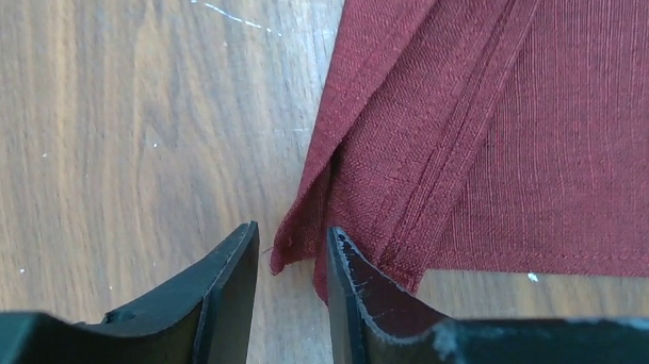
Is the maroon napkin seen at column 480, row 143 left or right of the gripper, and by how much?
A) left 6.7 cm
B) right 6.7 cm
B

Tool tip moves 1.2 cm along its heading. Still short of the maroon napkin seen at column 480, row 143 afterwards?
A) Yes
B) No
A

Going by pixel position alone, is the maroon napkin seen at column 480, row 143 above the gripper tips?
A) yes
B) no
A

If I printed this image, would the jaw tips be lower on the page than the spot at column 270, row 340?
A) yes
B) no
B

